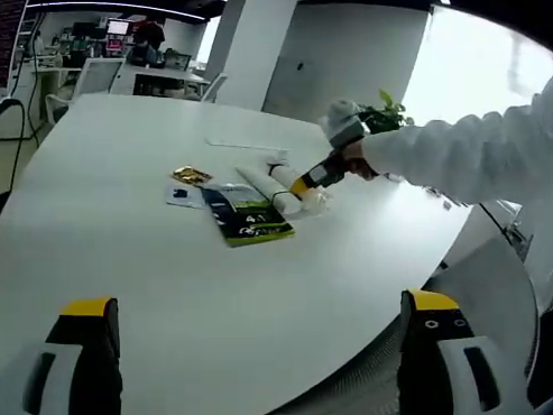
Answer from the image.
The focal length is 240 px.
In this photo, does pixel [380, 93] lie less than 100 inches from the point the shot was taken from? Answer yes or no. Yes
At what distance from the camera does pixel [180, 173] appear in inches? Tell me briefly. About 16.6 inches.
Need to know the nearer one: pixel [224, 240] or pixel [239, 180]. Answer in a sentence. Pixel [224, 240] sits closer.
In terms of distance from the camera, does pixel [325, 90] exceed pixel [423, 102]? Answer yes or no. Yes
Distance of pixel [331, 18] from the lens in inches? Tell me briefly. Estimated at 110.0 inches.
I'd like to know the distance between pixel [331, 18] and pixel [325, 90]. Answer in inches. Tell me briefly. ~51.6 inches
